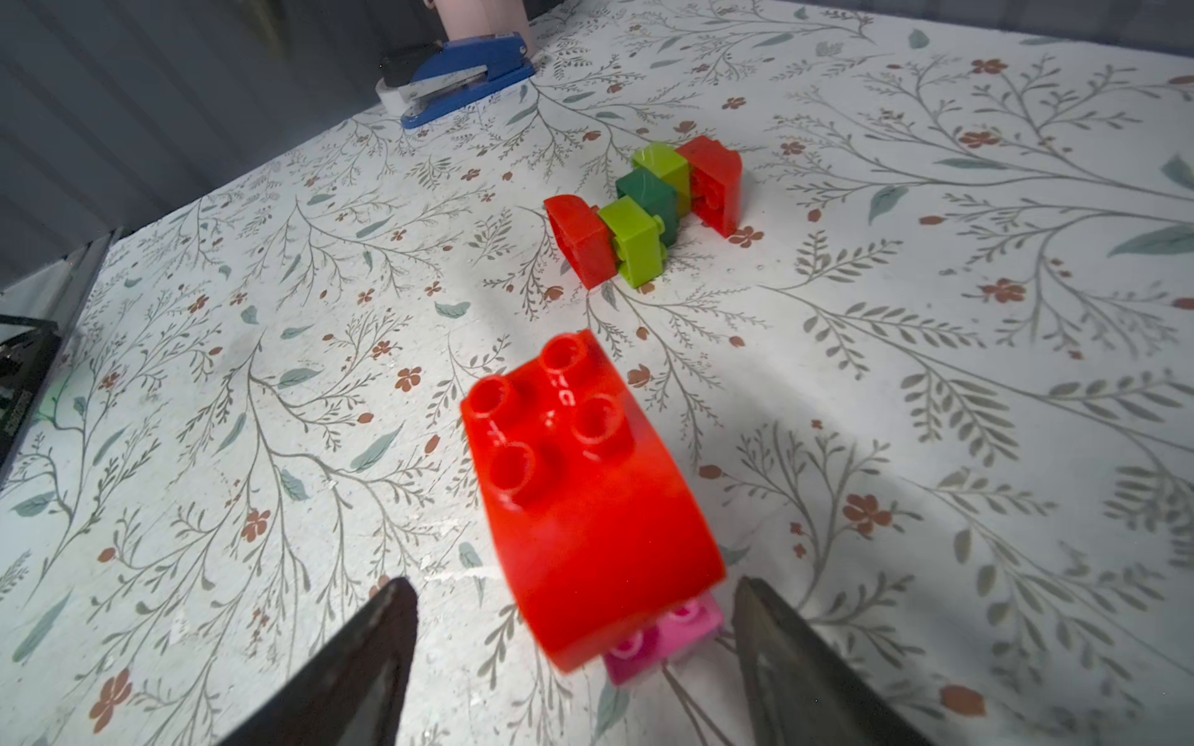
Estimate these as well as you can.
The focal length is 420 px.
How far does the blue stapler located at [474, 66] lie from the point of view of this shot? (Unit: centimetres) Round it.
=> 44
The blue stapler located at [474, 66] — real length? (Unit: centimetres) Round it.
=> 14
